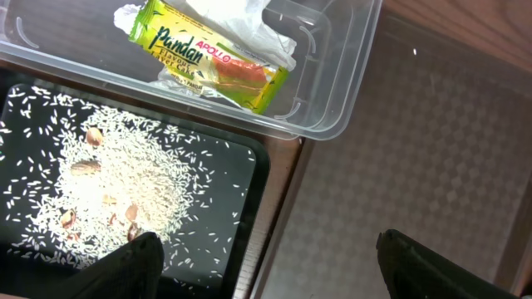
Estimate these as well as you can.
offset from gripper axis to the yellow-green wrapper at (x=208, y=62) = 5.5 cm left, 3.5 cm up
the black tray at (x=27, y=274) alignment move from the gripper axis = 24.0 cm left, 15.7 cm down
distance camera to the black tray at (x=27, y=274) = 26.7 cm
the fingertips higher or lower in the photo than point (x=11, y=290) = higher
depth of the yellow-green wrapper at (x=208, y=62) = 24.7 cm
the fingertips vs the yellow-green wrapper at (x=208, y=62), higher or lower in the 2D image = lower
